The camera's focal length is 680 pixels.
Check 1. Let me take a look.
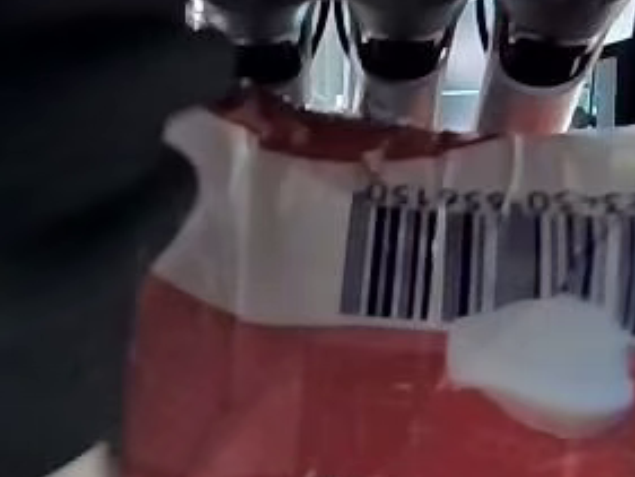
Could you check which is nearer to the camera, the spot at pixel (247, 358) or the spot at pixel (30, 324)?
spot at pixel (30, 324)

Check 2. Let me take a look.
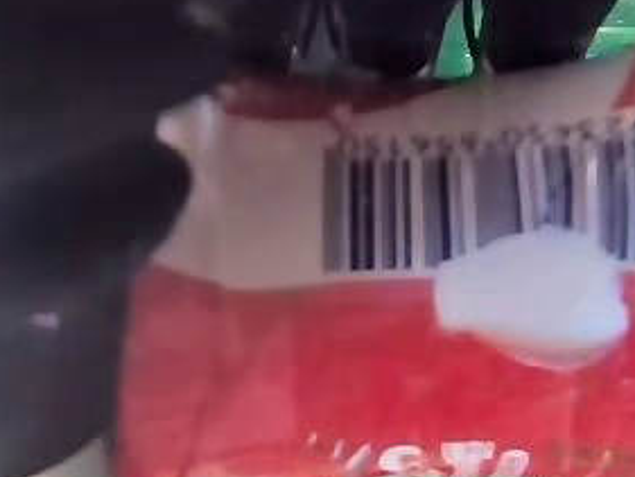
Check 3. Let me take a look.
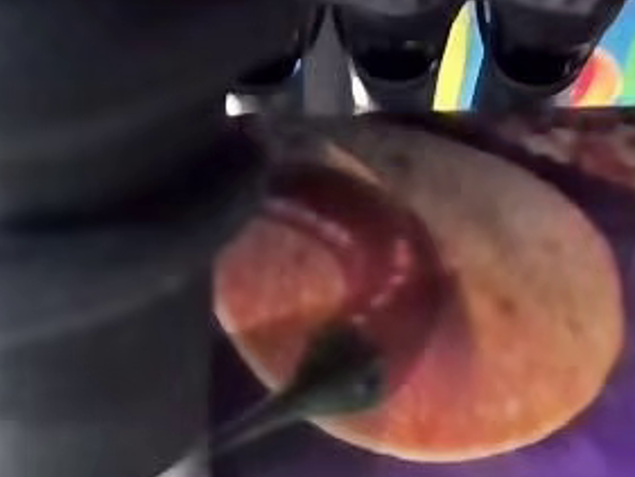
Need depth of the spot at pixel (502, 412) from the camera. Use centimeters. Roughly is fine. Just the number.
8

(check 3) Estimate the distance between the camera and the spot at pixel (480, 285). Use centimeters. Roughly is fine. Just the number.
9

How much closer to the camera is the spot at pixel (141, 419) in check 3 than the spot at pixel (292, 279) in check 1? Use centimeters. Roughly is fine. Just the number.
3

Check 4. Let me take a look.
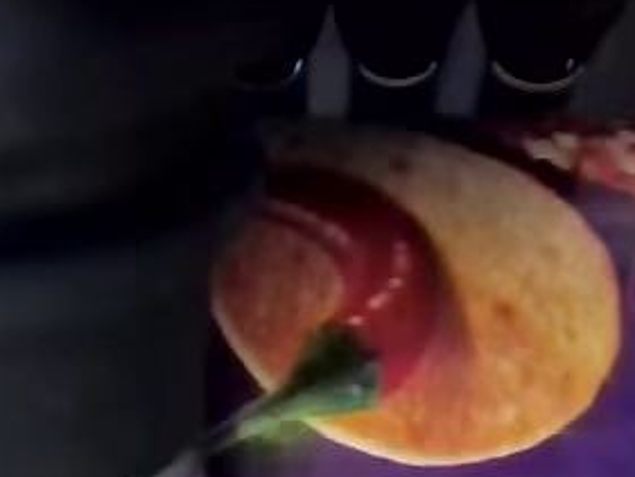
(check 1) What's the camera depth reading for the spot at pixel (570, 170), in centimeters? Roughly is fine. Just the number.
9

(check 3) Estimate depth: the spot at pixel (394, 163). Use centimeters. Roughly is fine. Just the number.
10

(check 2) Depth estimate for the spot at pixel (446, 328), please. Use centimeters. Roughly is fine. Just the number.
8

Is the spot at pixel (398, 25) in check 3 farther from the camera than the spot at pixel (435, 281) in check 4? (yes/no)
Yes

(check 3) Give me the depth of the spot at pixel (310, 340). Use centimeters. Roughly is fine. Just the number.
9

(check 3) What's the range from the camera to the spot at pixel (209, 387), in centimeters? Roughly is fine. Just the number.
7

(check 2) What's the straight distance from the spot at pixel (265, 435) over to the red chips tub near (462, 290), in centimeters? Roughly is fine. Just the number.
3

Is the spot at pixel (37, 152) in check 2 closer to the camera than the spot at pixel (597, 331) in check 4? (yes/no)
Yes

